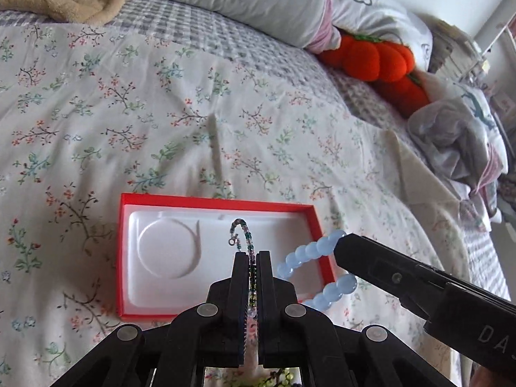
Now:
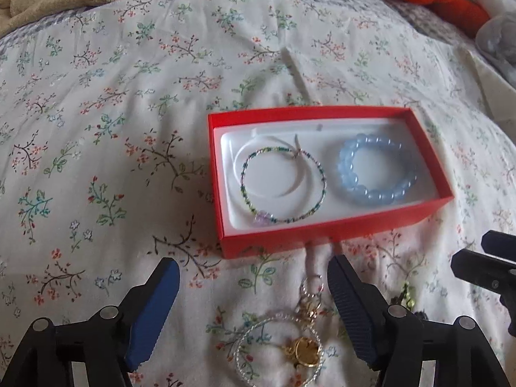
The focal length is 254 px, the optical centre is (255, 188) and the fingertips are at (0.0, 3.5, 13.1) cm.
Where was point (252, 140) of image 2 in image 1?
[158, 220]
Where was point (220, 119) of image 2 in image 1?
[131, 198]
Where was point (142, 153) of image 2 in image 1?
[60, 207]
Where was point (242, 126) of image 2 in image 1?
[150, 207]
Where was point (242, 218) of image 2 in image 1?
[140, 294]
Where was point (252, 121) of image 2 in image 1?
[160, 204]
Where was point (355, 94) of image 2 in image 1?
[266, 177]
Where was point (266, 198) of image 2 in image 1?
[163, 278]
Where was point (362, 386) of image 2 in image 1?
out of view
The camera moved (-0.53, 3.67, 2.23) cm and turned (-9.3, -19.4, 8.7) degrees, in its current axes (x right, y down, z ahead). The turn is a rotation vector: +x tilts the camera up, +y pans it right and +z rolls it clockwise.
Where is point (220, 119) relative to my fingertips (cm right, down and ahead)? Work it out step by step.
Same point in image 1: (131, 198)
Lens distortion: too large to triangulate
Depth ~ 18.0 cm
Right of the camera ~ -2.6 cm
Down from the camera ~ -5.0 cm
Offset = (right, down, depth) - fingertips = (-2.6, -5.0, 18.0) - (0.0, 3.5, 13.1) = (-2.6, -8.5, 4.9) cm
Between the fingers? no
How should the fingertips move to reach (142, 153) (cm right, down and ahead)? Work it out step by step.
Same point in image 1: (60, 207)
Lens distortion: too large to triangulate
Depth ~ 21.4 cm
Right of the camera ~ -10.3 cm
Down from the camera ~ -3.2 cm
Offset = (right, down, depth) - fingertips = (-10.3, -3.2, 21.4) - (0.0, 3.5, 13.1) = (-10.3, -6.7, 8.3) cm
Between the fingers? no
